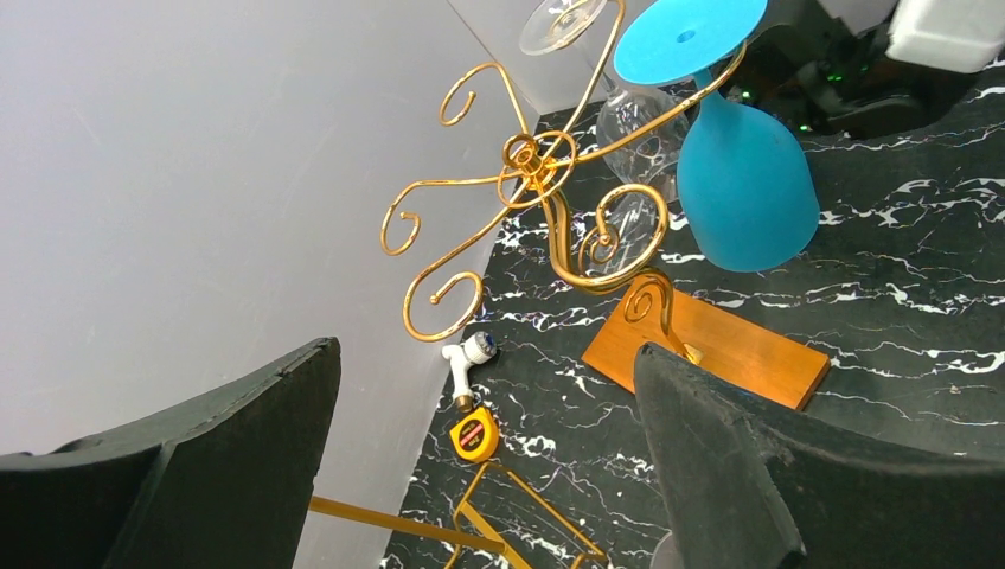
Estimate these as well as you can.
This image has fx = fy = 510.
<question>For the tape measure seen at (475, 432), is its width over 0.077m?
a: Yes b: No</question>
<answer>b</answer>
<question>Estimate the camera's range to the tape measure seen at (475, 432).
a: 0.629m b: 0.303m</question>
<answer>a</answer>
